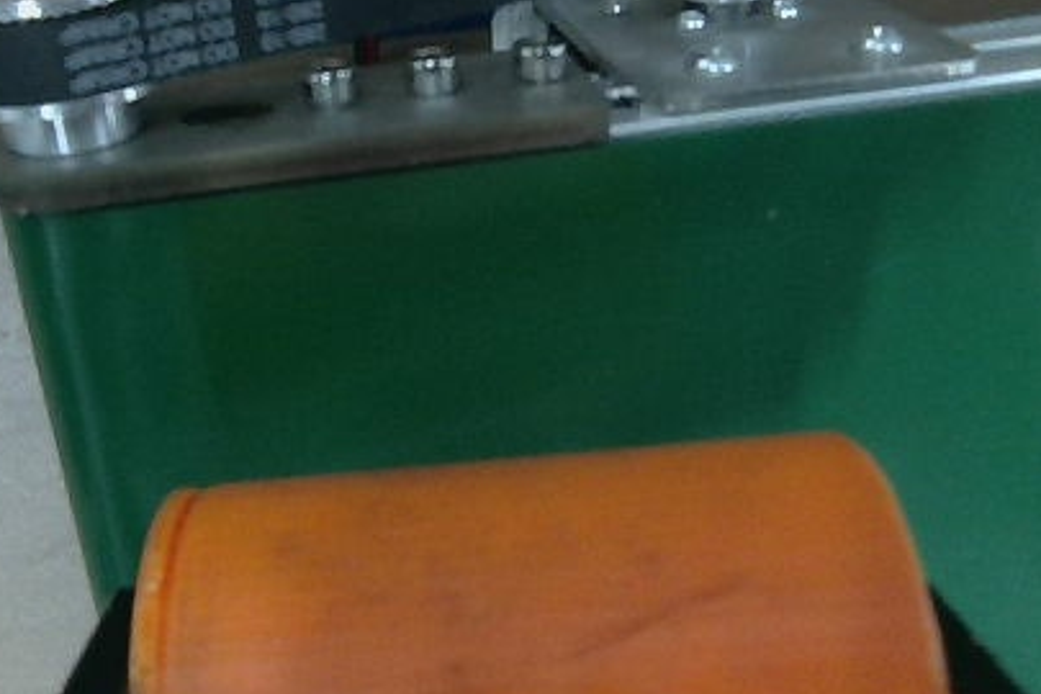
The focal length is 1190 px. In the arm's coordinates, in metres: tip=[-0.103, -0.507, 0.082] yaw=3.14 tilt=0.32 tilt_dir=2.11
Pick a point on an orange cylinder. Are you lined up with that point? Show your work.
Orange cylinder: at (651, 623)
Going straight down, the gripper lands at: (406, 305)
Error right in the image ≈ 0.006 m
Error up in the image ≈ 0.027 m, after correcting for the viewing angle (in raw pixels, the point is below the landing spot)
Image right, in the arm's axes = (cos(yaw), sin(yaw)) = (cos(3.14), sin(3.14)) = (-1.000, 0.002)
Image up, in the arm's axes = (-sin(yaw), cos(yaw)) = (-0.002, -1.000)
Move = error right · image right + error up · image up = 0.006 · (-1.000, 0.002) + 0.027 · (-0.002, -1.000) = (-0.006, -0.027) m
Goal = tip + move = (-0.103, -0.507) + (-0.006, -0.027) = (-0.109, -0.534) m
Distance to move = √((-0.006)² + (-0.027)²) = 0.028 m
Lined up (within 0.02 m)? 0.028 ≥ 0.02, so no
